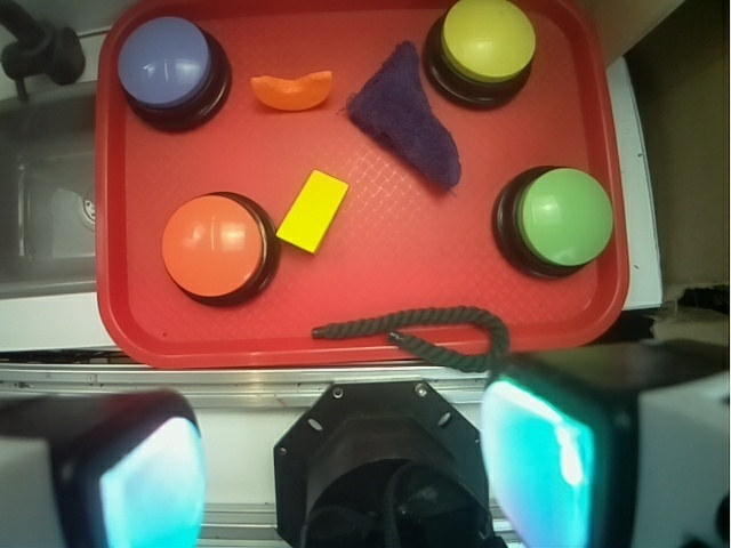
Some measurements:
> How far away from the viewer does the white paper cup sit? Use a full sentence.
I'd need a view that shows the white paper cup, and this one doesn't.
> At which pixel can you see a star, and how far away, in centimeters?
I can't find the star in this picture.
> From where this photo was taken, how far away is pixel <385, 98>? Tell me briefly.
I'd estimate 28.2 centimeters.
